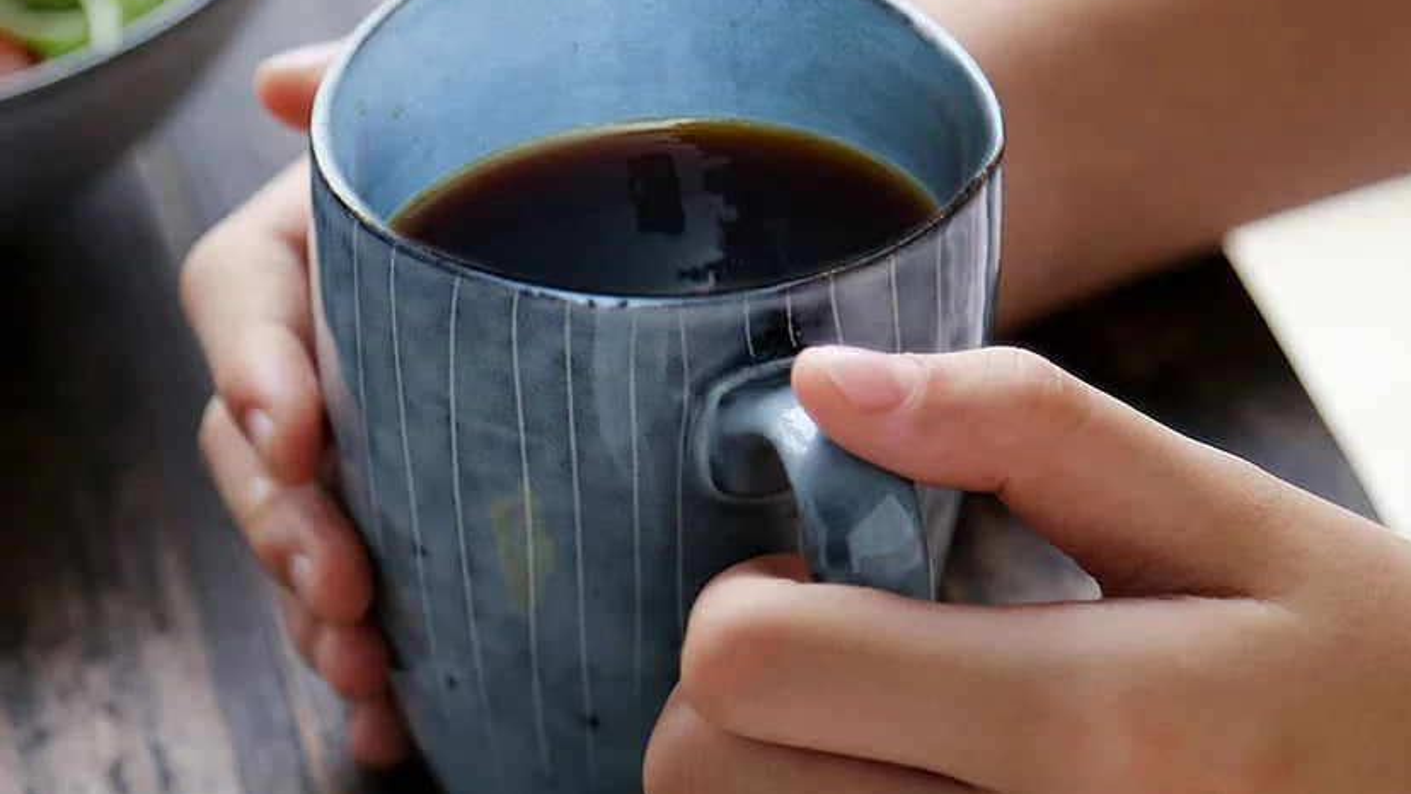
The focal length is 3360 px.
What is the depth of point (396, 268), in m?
0.410
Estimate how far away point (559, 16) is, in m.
0.468
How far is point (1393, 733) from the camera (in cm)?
42.2
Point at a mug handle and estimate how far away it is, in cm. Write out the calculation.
Location: (820, 481)
Edges: (709, 391), (934, 592)
Size in the image = sqrt((934 - 709)^2 + (592 - 391)^2) = 302 px
True size: about 3.6 cm
Distance from the camera = focal length * true size / size in the image = 3360 * 3.6 / 302 = 40.1 cm
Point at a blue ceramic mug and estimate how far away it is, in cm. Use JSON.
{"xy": [612, 397], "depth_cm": 40.8}
